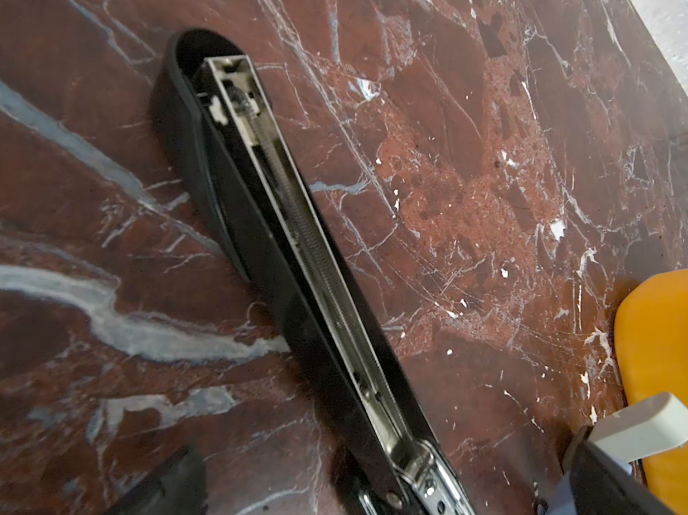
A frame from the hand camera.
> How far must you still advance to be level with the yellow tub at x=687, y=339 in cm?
13.6cm
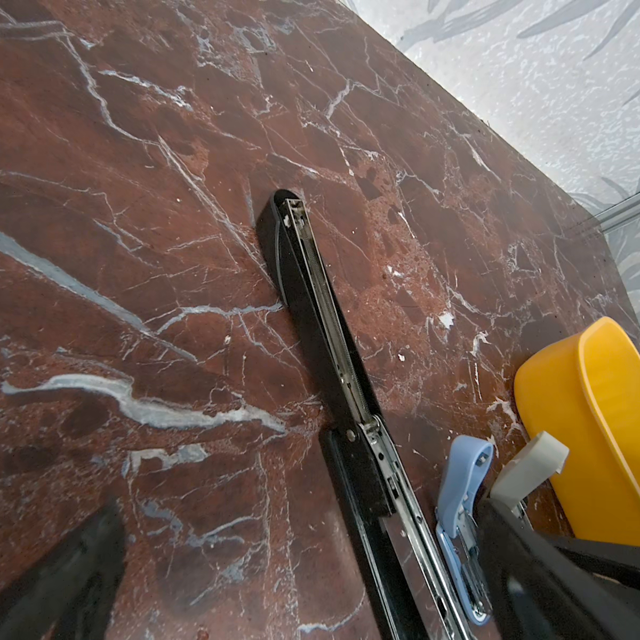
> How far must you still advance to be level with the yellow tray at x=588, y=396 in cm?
15.3cm
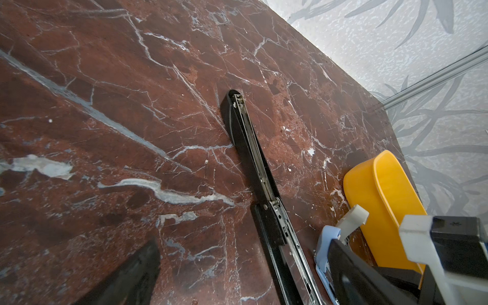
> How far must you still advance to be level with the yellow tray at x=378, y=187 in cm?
15.4cm
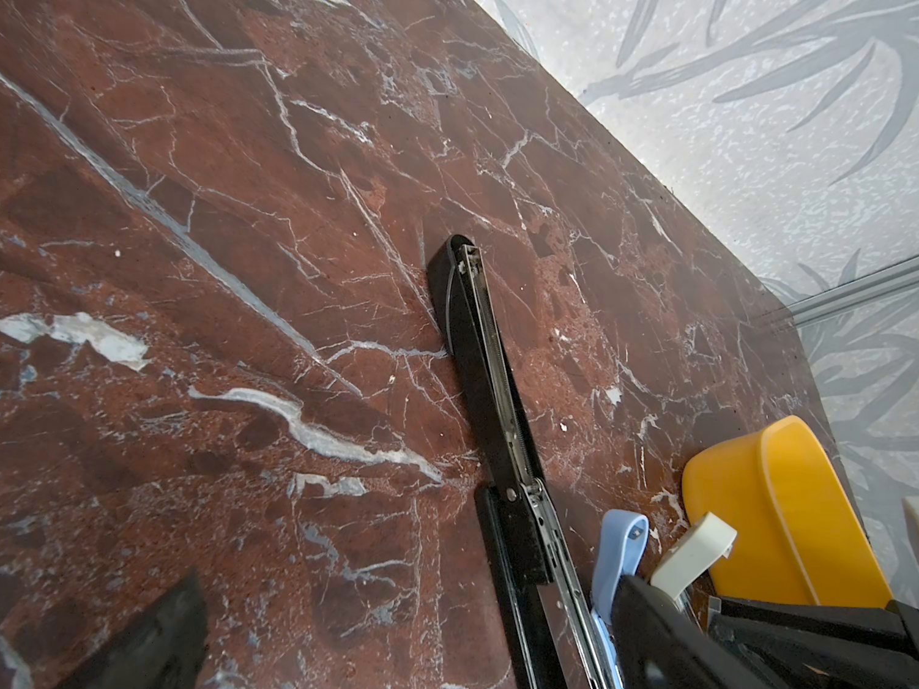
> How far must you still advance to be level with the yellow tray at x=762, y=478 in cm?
15.7cm
